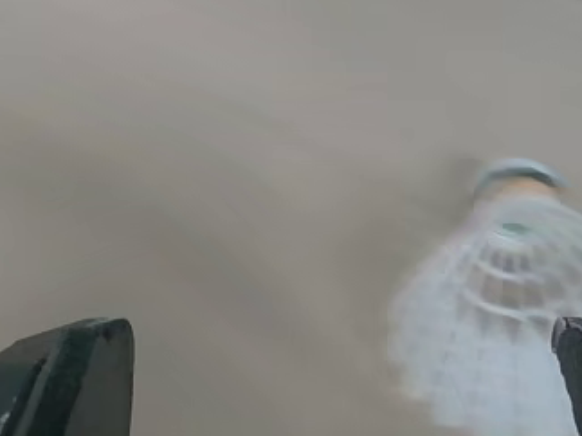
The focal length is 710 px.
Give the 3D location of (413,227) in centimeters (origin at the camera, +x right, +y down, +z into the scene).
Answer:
(3.2, 0.3, 18.5)

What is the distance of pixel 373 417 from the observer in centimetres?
14.2

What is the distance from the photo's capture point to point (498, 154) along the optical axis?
0.210 meters

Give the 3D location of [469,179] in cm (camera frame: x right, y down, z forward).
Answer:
(5.0, -1.0, 20.1)

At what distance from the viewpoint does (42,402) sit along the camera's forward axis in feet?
0.219

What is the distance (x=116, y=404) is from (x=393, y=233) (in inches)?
4.32

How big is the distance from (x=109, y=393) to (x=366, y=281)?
97 mm

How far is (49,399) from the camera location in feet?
0.222

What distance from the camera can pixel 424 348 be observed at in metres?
0.160

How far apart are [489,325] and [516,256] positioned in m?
0.023

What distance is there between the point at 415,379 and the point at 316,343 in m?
0.023

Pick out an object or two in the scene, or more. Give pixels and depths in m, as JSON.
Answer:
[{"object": "shuttlecock", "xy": [536, 312], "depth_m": 0.173}]

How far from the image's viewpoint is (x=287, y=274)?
6.56 inches

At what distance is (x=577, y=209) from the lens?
19.9 centimetres

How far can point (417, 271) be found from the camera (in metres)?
0.176
